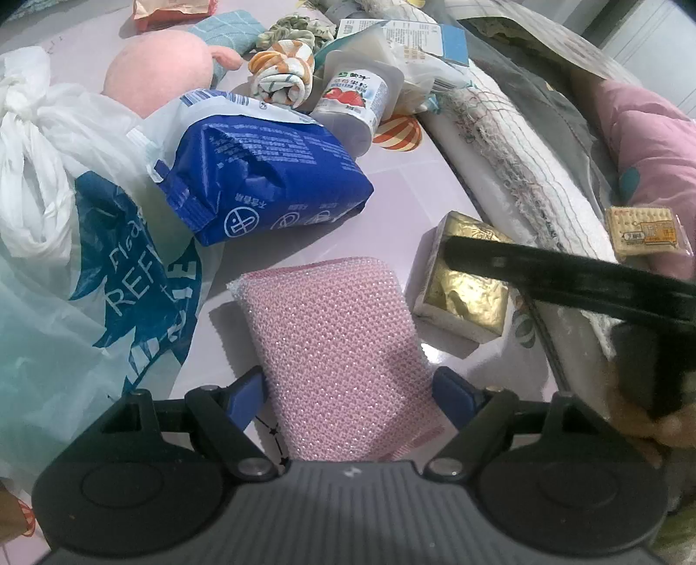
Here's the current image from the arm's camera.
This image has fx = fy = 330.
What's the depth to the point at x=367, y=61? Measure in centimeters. Around 19.4 centimeters.
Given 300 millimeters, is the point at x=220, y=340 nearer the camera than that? yes
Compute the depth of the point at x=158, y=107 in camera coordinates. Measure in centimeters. It's about 14.7 centimeters away.
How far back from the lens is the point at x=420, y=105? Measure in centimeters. The camera is 25.9 centimeters from the point at x=420, y=105.
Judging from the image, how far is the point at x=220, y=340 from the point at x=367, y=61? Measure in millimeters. ~213 millimeters
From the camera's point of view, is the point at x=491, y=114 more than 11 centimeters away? yes
